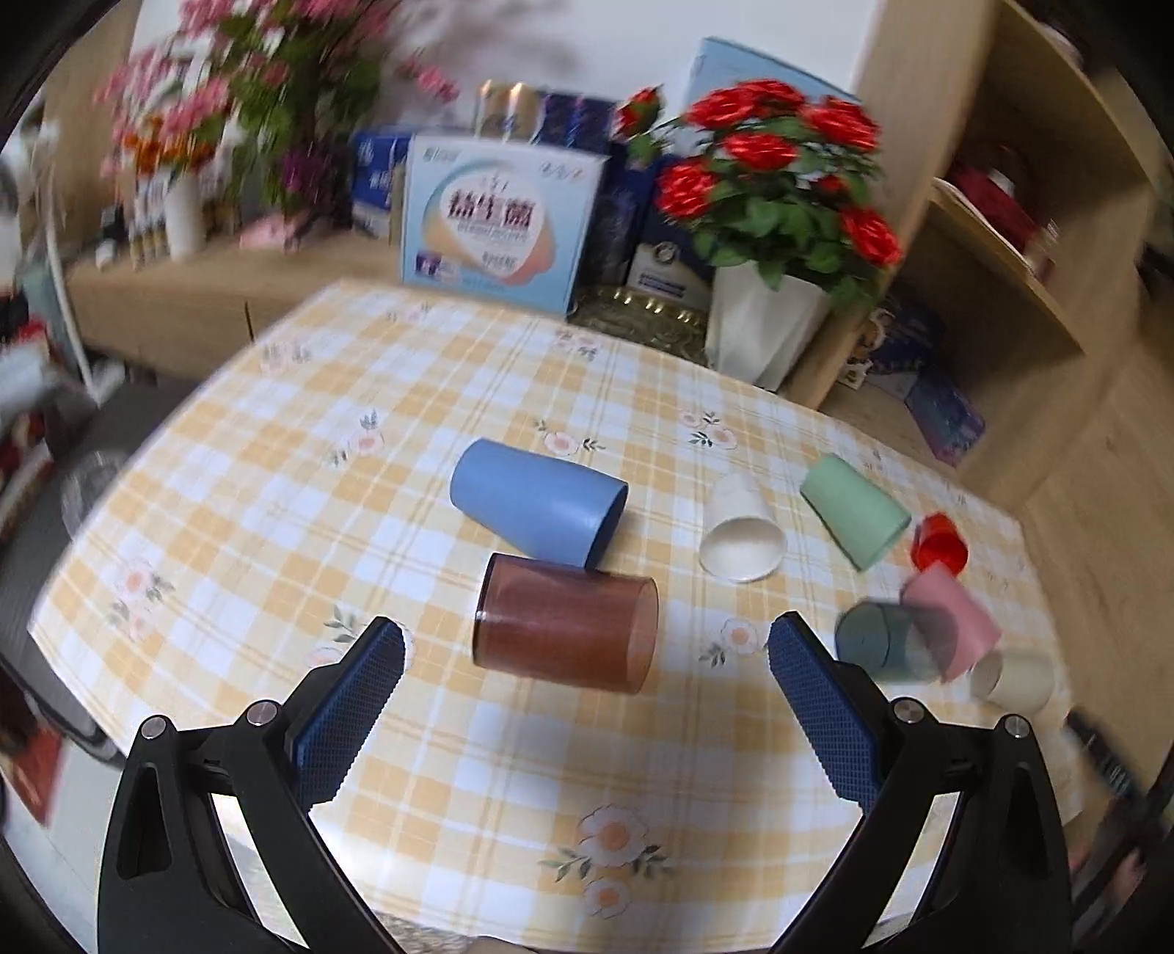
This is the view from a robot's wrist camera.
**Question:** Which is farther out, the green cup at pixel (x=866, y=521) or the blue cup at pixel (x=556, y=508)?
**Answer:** The green cup

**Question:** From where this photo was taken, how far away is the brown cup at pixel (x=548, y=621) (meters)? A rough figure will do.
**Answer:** 0.22 meters

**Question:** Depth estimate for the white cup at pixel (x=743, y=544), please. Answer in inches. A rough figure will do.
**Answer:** 12 inches

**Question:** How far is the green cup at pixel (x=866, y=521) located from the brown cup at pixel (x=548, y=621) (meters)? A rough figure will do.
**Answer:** 0.30 meters

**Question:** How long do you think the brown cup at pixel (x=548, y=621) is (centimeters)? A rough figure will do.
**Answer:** 9 centimeters

